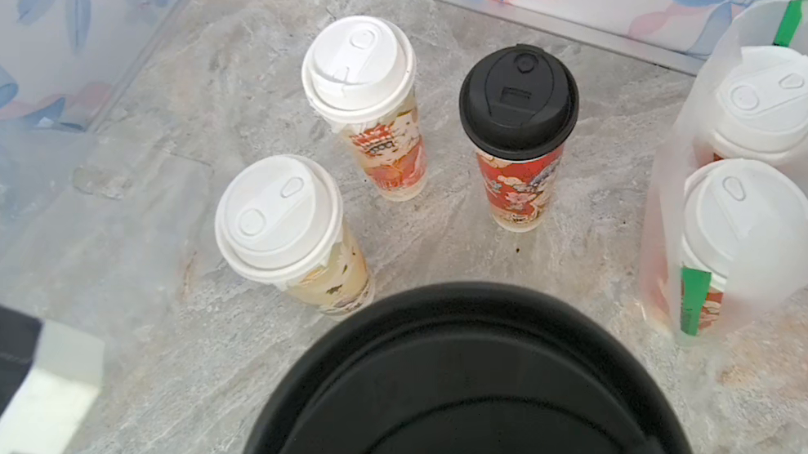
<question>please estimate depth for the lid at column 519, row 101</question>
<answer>About 39.7 cm</answer>
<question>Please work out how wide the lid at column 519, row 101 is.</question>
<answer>About 8.6 cm</answer>
